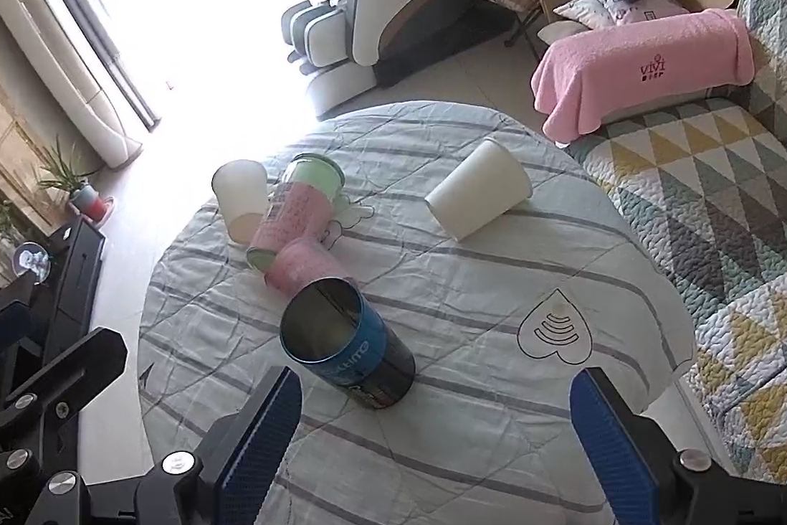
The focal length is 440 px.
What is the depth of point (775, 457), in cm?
51.1
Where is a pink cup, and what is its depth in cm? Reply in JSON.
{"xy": [304, 262], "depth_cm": 38.7}
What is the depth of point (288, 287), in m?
0.385
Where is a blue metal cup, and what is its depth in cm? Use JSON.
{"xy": [332, 330], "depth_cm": 31.0}
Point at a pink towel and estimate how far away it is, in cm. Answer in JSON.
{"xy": [590, 74], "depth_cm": 83.9}
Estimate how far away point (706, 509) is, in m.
0.062
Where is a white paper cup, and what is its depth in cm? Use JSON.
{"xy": [487, 185], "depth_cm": 40.3}
